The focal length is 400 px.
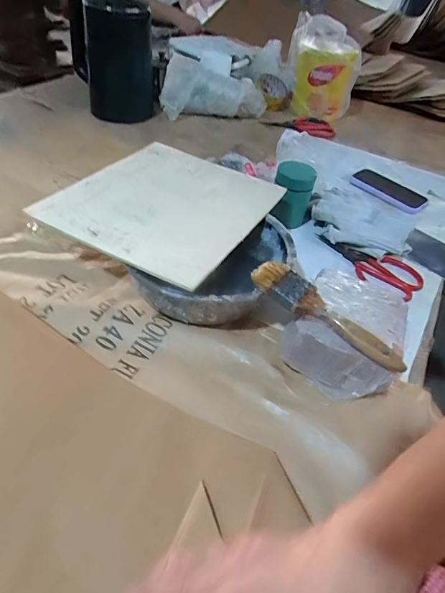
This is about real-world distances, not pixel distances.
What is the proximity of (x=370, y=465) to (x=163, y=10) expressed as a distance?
1.912 m

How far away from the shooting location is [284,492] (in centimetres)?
34.7

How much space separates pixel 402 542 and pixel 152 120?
97.7cm

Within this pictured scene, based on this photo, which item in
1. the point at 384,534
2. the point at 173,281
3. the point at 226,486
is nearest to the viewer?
the point at 384,534

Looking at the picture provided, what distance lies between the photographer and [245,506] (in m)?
0.335

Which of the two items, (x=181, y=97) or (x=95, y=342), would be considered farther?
(x=181, y=97)

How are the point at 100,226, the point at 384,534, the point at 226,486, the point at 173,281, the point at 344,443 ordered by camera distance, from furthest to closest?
the point at 100,226
the point at 173,281
the point at 344,443
the point at 226,486
the point at 384,534

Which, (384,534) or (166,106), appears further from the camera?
(166,106)

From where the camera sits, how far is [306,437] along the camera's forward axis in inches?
15.62

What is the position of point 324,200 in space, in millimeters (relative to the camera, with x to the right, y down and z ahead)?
(180, -170, 717)

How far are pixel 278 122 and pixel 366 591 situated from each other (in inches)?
41.37

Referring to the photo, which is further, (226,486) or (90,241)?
(90,241)

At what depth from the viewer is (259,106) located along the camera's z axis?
107.8cm

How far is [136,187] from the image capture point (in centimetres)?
56.2

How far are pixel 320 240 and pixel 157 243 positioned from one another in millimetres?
306

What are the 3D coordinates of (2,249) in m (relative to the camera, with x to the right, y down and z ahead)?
(-0.299, -0.064, 0.551)

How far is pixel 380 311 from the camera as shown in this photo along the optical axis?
0.467 m

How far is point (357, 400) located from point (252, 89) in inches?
35.09

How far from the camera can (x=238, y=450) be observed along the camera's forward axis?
0.370 metres

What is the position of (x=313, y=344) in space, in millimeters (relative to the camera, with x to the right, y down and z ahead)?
(94, 50, 420)

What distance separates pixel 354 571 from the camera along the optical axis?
26.5 centimetres

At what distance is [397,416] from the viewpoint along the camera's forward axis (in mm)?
412

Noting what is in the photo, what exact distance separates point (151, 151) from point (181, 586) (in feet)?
1.880
